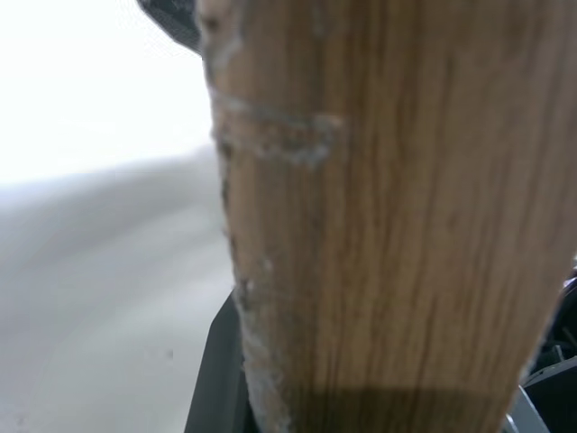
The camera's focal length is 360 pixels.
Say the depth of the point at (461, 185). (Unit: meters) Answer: approx. 0.044 m
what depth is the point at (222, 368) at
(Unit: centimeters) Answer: approx. 6.4 cm
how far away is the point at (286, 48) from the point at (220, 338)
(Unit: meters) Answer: approx. 0.052 m
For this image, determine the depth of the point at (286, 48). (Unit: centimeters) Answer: approx. 4.1 cm
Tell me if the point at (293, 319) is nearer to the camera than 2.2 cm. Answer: no
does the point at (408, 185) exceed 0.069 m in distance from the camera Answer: no
